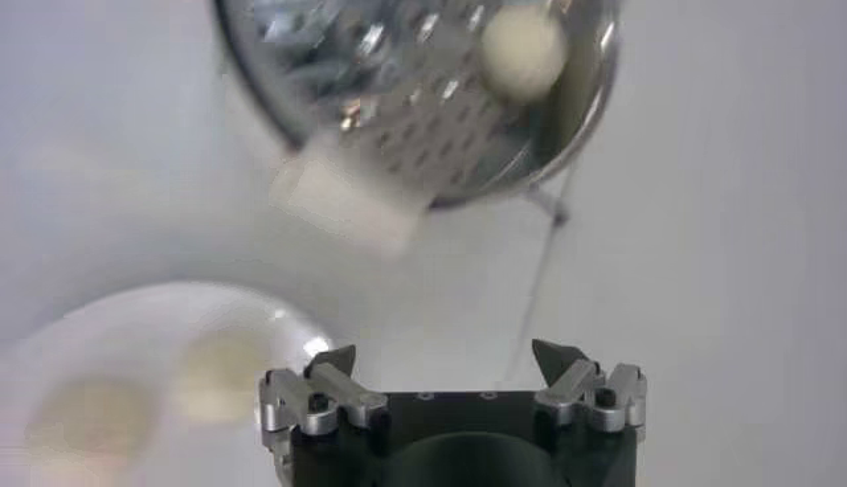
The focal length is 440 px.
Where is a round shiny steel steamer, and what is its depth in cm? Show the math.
Location: (424, 93)
Edge pixels: (256, 103), (605, 103)
Size in the image = 605 − 256 = 349 px
Real size ≈ 25.7 cm
Depth = focal length × real size / size in the image = 440 × 25.7 / 349 = 32.4 cm
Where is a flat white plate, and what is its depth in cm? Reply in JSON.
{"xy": [147, 359], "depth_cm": 36.8}
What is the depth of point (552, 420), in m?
0.150
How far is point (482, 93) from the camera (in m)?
0.369
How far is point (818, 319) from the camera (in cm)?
81.6
